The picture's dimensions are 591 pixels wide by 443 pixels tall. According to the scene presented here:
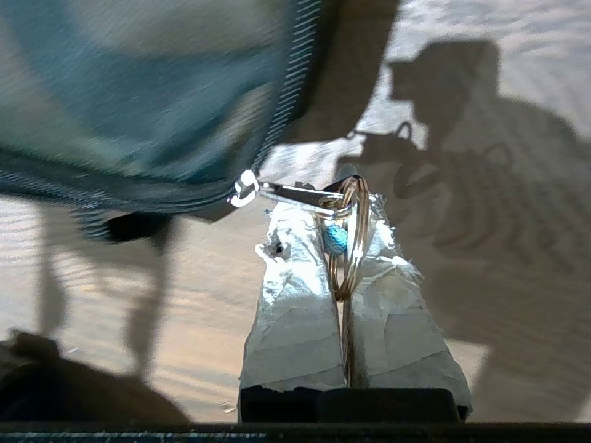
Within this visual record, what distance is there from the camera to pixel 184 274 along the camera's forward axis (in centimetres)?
34.1

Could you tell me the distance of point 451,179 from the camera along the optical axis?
27.1 cm

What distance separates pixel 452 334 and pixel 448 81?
190 mm

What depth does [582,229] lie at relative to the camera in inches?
10.49

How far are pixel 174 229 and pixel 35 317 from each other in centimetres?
18.7

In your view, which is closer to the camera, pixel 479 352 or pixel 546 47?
pixel 546 47

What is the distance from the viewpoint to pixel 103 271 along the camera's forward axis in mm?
353

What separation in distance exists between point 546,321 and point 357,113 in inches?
8.22

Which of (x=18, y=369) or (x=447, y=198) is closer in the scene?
(x=447, y=198)

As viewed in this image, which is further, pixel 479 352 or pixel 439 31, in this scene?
pixel 479 352

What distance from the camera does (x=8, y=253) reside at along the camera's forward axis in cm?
36.0

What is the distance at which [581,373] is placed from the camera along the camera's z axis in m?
0.301

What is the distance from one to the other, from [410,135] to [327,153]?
0.058m

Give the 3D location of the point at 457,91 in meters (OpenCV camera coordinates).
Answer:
(0.103, -0.082, 0.251)

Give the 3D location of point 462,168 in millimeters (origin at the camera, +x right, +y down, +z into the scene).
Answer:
(112, -36, 267)

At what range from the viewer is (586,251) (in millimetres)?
271

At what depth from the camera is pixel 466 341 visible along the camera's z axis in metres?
0.311

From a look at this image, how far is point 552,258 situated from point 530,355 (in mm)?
83

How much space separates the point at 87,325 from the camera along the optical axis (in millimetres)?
379

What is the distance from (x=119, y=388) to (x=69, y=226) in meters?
0.178

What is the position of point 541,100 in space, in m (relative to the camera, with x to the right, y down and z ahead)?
(0.153, -0.075, 0.245)
